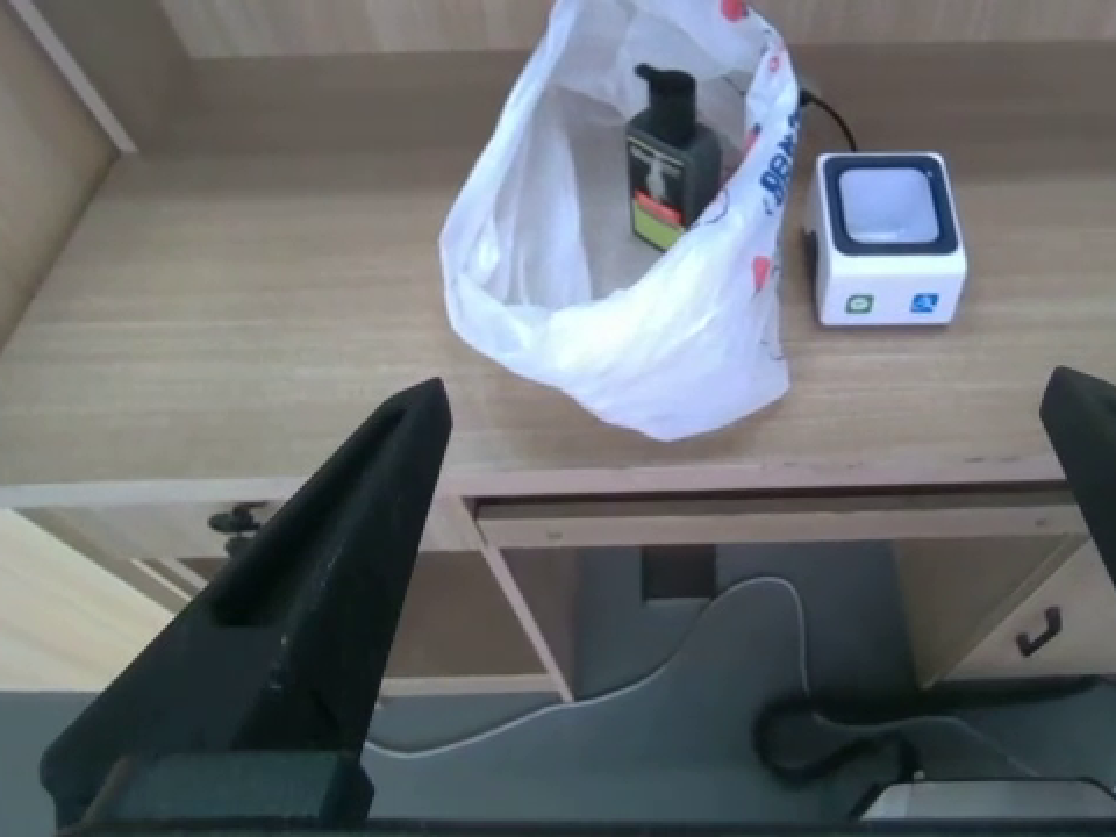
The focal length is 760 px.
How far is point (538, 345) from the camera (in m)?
0.42
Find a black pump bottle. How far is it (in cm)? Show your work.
Position in the image: (670, 159)
Edges: (626, 158), (721, 158)
Apparent span = 721 - 626 = 95 px
Real span ≈ 6.8 cm
Depth = focal length · real span / apparent span = 760 · 6.8 / 95 = 54.4 cm
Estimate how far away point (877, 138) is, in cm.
66.9
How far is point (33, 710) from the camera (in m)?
1.20
